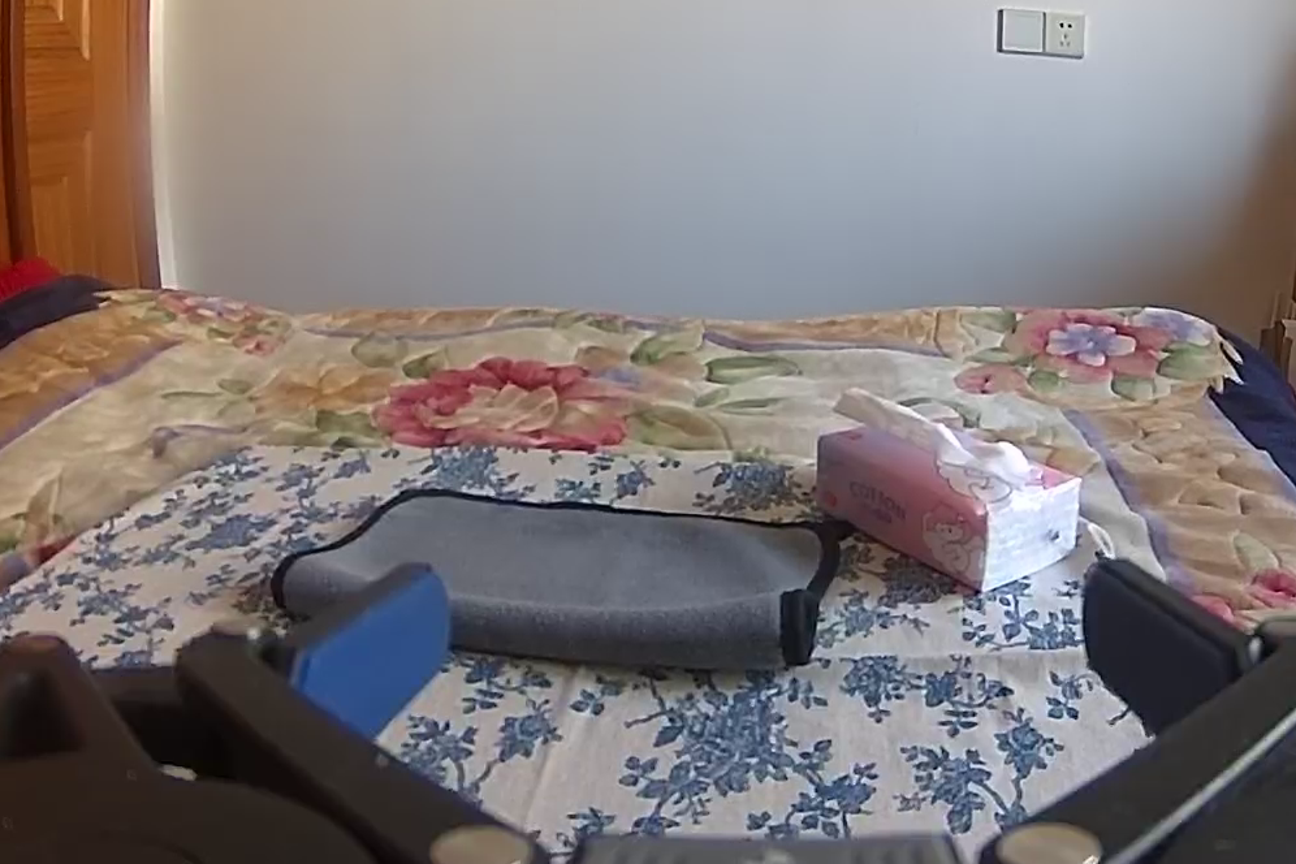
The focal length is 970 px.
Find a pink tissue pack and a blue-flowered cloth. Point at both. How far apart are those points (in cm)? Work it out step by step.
Pink tissue pack: at (985, 521), depth ~ 52.0 cm
Blue-flowered cloth: at (942, 708), depth ~ 42.3 cm
Difference in the image plane ~ 8.2 cm
Depth difference = 52.0 - 42.3 = 9.7 cm
Straight-line distance = sqrt(difference in the image plane**2 + depth difference**2) = sqrt(8.2**2 + 9.7**2) = 12.7 cm
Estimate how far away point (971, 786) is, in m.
0.367
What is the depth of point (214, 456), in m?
0.733
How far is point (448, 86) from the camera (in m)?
1.811
